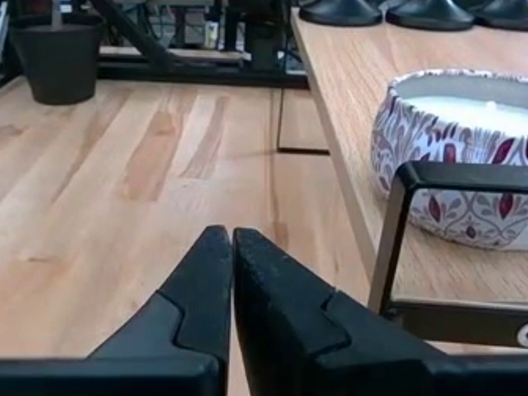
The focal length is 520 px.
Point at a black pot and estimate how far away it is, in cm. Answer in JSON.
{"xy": [57, 52], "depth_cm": 61.1}
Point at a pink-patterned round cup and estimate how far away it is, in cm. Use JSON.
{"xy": [483, 104], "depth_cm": 15.9}
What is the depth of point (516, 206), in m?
0.123
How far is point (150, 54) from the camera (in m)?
0.733
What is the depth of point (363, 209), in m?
0.158
